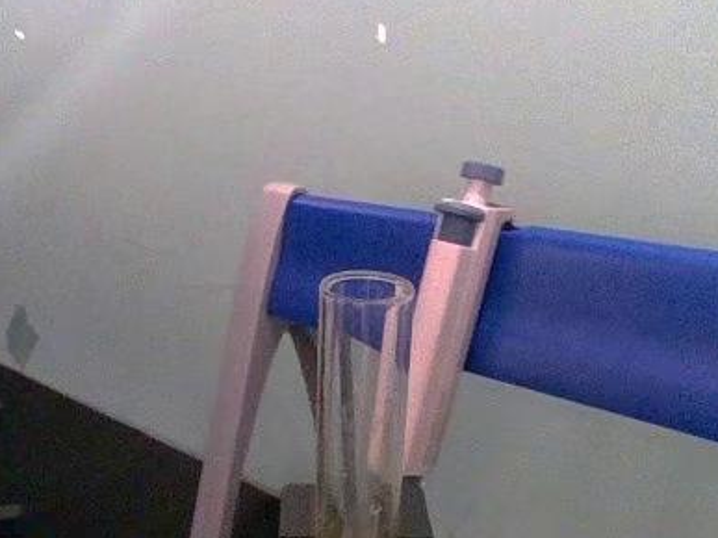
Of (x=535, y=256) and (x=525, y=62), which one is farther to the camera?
(x=525, y=62)

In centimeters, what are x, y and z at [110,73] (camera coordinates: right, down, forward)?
(-22.2, -17.5, 64.1)

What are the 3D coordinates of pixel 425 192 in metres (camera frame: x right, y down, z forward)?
(0.042, -0.049, 0.475)

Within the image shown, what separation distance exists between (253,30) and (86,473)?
0.392 metres

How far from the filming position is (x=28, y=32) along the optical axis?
70.5cm

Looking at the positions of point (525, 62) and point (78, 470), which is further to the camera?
point (78, 470)

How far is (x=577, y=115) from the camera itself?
1.338ft

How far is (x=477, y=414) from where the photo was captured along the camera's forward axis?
0.474 m

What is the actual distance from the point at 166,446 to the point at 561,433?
0.383 metres

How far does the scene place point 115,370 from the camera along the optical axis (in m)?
0.717

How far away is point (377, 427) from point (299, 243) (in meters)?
0.266

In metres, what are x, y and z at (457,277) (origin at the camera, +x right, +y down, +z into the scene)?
(0.040, 0.004, 0.303)

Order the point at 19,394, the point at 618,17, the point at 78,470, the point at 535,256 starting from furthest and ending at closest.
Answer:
the point at 19,394 → the point at 78,470 → the point at 618,17 → the point at 535,256

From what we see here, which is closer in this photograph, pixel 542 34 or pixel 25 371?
pixel 542 34

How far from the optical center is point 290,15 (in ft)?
1.686

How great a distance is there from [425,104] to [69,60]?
0.391 m

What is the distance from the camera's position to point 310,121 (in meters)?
0.520

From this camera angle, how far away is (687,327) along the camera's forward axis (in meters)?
0.276

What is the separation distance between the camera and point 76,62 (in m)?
0.668

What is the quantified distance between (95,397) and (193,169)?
11.59 inches

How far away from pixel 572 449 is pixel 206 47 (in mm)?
394

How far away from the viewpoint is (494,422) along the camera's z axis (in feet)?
1.539

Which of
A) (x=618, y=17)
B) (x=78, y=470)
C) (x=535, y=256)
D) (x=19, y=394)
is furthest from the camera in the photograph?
(x=19, y=394)
